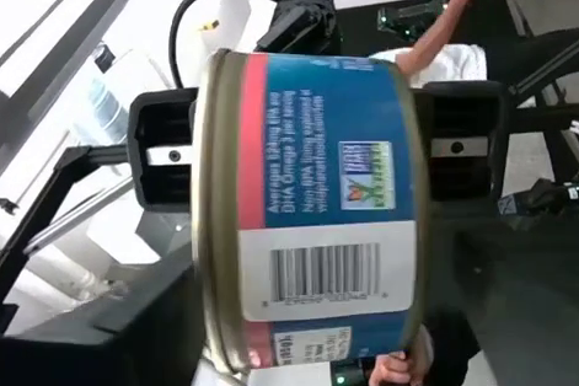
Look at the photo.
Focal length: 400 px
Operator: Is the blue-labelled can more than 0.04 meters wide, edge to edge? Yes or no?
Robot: Yes.
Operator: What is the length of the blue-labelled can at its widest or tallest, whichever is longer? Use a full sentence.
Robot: The maximum extent of the blue-labelled can is roughly 0.080 meters.
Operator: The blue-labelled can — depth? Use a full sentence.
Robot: The depth of the blue-labelled can is 0.092 meters.
